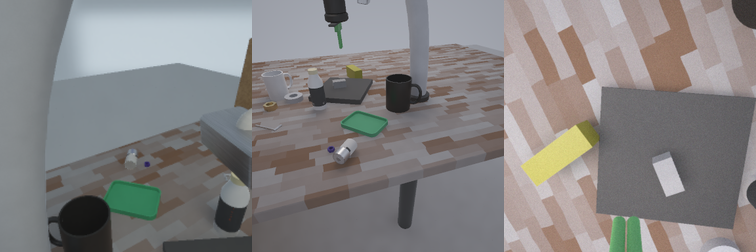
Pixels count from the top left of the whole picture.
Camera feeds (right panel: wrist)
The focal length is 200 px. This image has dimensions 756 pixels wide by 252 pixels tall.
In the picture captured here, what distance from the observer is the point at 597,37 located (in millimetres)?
298

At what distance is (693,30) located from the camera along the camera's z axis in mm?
284

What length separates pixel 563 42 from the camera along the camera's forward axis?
0.304 meters

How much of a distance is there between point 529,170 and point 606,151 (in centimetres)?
11.3

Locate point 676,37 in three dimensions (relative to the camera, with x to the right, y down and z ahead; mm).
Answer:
(68, -129, 287)

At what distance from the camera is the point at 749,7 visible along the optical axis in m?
0.240

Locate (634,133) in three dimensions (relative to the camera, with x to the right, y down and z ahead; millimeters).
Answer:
(7, 11, 296)

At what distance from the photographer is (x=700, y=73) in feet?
0.959

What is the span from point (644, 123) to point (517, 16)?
254mm

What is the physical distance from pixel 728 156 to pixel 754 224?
0.136 meters

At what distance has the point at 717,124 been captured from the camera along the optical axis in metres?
0.282

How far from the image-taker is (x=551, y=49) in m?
0.307

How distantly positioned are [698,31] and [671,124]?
141mm

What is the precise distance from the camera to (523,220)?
0.363m
